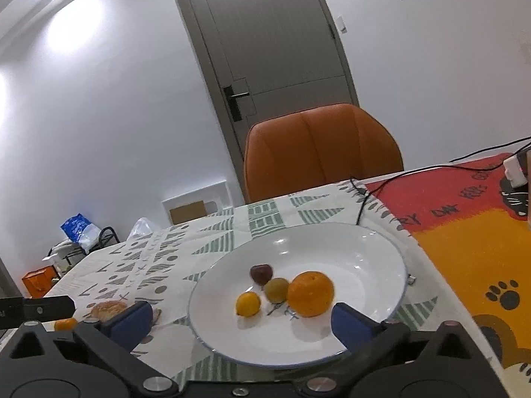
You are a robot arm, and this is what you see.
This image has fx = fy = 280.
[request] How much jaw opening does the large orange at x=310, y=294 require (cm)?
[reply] Probably around 4.1 cm.
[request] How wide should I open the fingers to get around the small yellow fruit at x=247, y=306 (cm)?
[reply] 2.3 cm, roughly.
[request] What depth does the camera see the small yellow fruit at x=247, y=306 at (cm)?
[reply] I'd estimate 25.8 cm.
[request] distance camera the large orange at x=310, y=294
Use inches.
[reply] The depth is 9.1 in.
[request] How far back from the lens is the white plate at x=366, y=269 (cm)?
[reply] 25.4 cm from the camera.
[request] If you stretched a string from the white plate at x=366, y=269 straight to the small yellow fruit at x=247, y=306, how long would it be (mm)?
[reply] Roughly 122 mm in a straight line.
